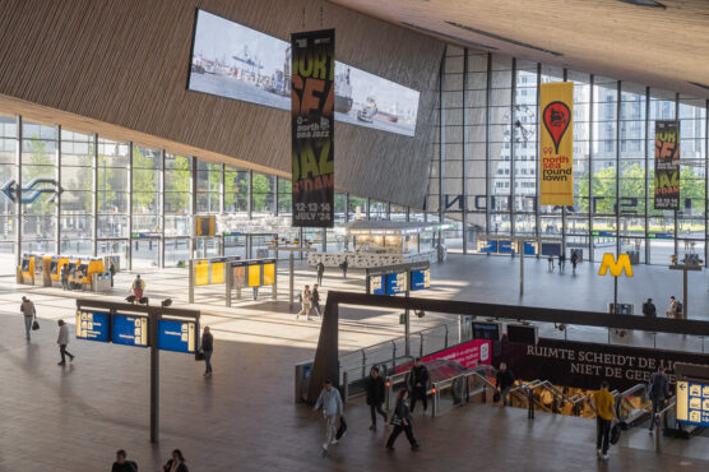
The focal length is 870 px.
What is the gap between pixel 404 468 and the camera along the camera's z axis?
41.2 feet

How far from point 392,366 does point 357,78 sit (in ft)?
61.4

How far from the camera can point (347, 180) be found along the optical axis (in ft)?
117

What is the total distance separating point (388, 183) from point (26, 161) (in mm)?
14876

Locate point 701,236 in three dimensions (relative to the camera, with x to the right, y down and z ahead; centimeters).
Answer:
(1669, 8, 4032)

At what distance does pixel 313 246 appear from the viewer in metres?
34.5

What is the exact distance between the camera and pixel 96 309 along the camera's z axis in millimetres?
15275

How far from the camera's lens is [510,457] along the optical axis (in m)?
13.0

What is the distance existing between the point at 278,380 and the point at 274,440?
14.3ft

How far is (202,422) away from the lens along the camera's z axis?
15.2 meters

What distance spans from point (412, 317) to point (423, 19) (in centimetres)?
1084

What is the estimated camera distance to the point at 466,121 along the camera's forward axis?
4471cm

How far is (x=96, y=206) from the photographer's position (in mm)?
39061

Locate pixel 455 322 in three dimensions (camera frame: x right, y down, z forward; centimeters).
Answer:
(293, 245, 2501)

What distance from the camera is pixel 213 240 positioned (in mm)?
46122

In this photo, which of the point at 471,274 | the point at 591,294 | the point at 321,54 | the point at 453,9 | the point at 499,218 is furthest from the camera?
the point at 499,218

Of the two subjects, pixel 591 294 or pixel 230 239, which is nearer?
pixel 591 294

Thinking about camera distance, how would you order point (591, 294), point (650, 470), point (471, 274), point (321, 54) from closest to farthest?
point (650, 470) → point (321, 54) → point (591, 294) → point (471, 274)

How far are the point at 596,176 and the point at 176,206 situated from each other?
799 inches

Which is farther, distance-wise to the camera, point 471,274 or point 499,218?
point 499,218

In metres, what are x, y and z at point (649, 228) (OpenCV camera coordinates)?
(14.48, -0.31, 41.39)

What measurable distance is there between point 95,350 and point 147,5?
9.17 metres

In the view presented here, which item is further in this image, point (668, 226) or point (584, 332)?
point (668, 226)
